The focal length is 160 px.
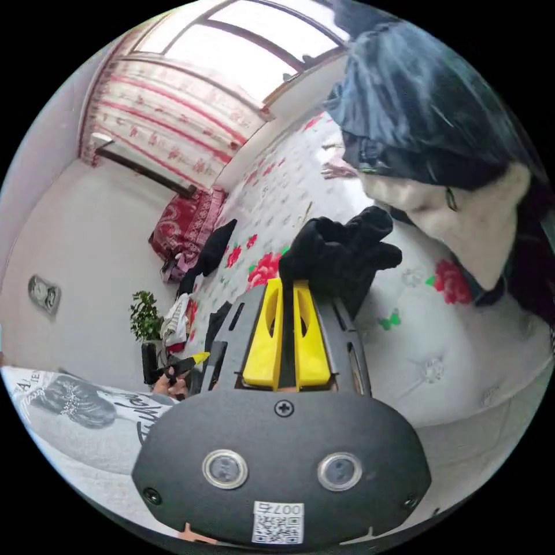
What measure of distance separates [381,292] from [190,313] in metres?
1.110

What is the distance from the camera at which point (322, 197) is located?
18.52 inches

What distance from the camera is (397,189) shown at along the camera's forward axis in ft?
0.677

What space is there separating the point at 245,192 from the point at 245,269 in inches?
37.65

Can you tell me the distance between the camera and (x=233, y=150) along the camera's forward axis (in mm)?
1369

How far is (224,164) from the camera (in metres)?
1.497

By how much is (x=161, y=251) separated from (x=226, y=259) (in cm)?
125.7

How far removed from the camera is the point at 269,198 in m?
0.799

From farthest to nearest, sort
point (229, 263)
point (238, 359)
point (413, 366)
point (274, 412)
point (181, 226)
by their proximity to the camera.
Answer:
point (181, 226) → point (229, 263) → point (413, 366) → point (238, 359) → point (274, 412)

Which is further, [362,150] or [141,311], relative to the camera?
[141,311]

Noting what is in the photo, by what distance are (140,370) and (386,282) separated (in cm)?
195.9

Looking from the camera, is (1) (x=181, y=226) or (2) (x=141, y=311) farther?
(1) (x=181, y=226)

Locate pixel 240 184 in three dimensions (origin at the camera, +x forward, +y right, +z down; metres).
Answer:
(1.583, -0.387, -1.071)

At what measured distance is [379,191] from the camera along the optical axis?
0.858ft

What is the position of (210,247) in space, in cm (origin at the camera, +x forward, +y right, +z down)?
(94.2, -40.5, -21.7)

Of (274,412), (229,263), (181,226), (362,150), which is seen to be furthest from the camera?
(181,226)

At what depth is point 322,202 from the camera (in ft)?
1.508

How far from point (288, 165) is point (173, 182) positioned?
141.9cm

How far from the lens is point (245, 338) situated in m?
0.075

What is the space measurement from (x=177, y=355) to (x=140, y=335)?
0.476m

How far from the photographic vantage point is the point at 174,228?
1.402 metres

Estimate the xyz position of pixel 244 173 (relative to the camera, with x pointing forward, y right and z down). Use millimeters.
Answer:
(1684, -374, -1310)

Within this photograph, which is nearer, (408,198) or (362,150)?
(408,198)
